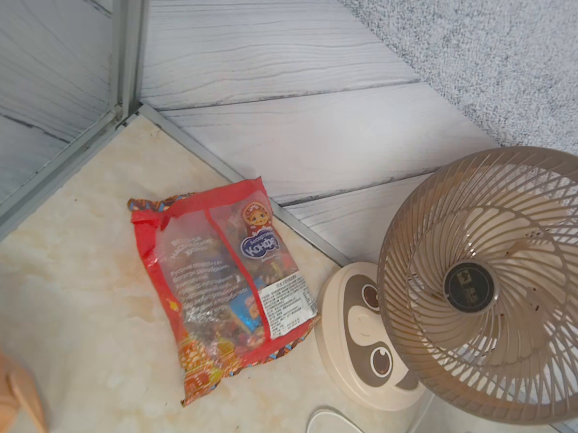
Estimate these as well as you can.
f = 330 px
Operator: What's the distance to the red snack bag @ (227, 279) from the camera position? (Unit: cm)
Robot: 37.8 cm.
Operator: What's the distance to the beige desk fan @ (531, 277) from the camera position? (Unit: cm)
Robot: 28.4 cm.
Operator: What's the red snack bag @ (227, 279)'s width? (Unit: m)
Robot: 0.173 m.
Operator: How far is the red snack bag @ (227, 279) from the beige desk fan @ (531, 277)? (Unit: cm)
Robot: 28.8 cm.
